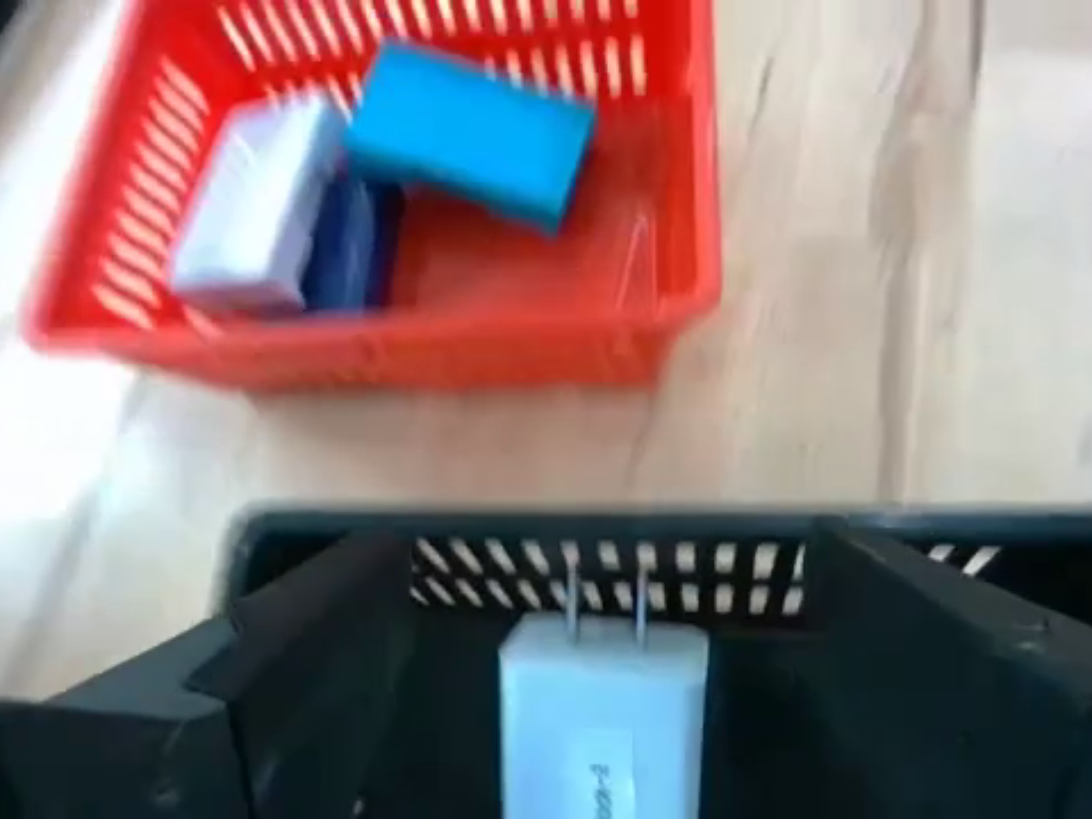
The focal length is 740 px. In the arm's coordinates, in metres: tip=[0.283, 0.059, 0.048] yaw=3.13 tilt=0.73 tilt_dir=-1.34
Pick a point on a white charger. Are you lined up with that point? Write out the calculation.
White charger: at (601, 706)
Going straight down, the gripper lands at: (633, 571)
Gap right in the image: about -0.007 m
Gap up in the image: about -0.023 m
Image right, in the arm's axes = (cos(yaw), sin(yaw)) = (cos(3.13), sin(3.13)) = (-1.000, 0.012)
Image up, in the arm's axes = (-sin(yaw), cos(yaw)) = (-0.012, -1.000)
Move = gap right * image right + gap up * image up = -0.007 * (-1.000, 0.012) + (-0.023) * (-0.012, -1.000) = (0.007, 0.023) m
Goal = tip + move = (0.283, 0.059) + (0.007, 0.023) = (0.290, 0.082) m
Length of the move = sqrt(0.007^2 + 0.023^2) = 0.024 m
Lined up (within 0.02 m)? 0.024 >= 0.02, so no
